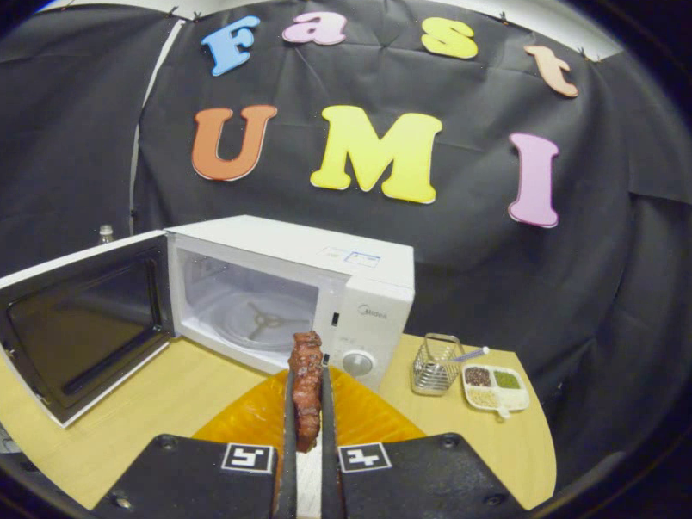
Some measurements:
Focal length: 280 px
Measured from the camera, point (170, 407) is 29.5 cm away.
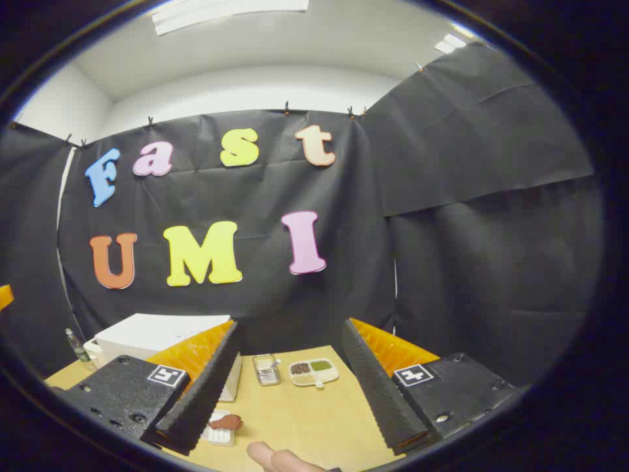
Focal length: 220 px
Measured from the camera, point (413, 164) is 83.9 cm away.
